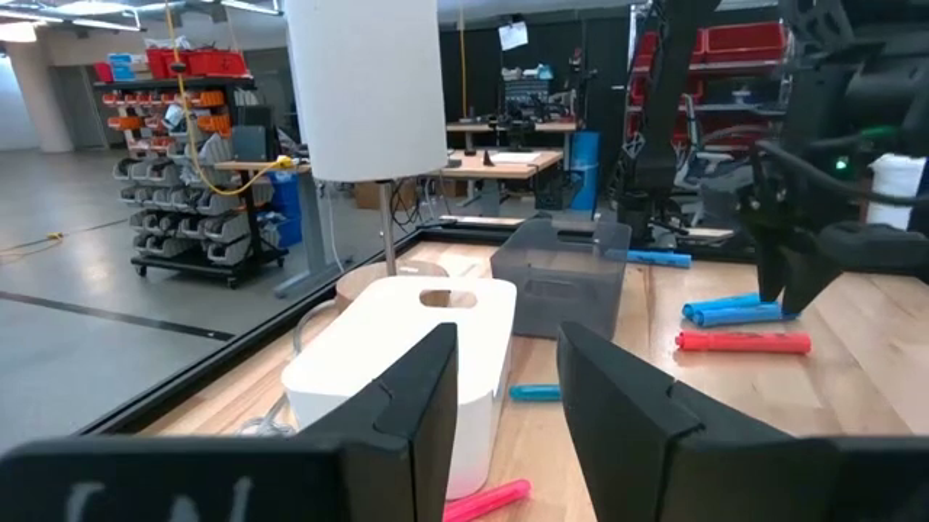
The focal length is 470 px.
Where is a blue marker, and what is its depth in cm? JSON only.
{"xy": [524, 392], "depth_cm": 40.1}
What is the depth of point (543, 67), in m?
4.777
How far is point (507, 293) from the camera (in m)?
0.425
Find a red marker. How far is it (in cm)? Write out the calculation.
Position in the image: (694, 341)
Opposite edges: (677, 341), (810, 344)
Apparent size = √((810 − 677)² + (344 − 341)²) = 133 px
Real size ≈ 12.3 cm
Distance = focal length × real size ÷ apparent size = 470 × 12.3 ÷ 133 = 43.5 cm
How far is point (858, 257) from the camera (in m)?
0.319
